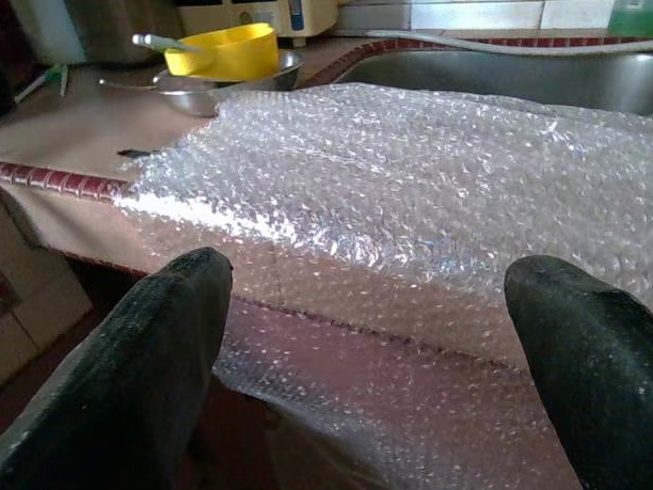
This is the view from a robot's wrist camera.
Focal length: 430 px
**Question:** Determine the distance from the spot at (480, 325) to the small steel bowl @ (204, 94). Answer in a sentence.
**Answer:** Between the spot at (480, 325) and the small steel bowl @ (204, 94), the distance is 30.8 cm.

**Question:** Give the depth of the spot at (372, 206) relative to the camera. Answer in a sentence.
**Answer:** The camera's distance to the spot at (372, 206) comes out to 22.5 cm.

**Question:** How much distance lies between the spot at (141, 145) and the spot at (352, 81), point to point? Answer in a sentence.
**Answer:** In the real scene, the spot at (141, 145) and the spot at (352, 81) are separated by 31.4 cm, point to point.

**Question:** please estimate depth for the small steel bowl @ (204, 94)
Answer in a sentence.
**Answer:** Along the camera's viewing axis, the small steel bowl @ (204, 94) is 38.1 cm out.

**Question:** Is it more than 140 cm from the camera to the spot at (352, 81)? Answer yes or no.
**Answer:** No.

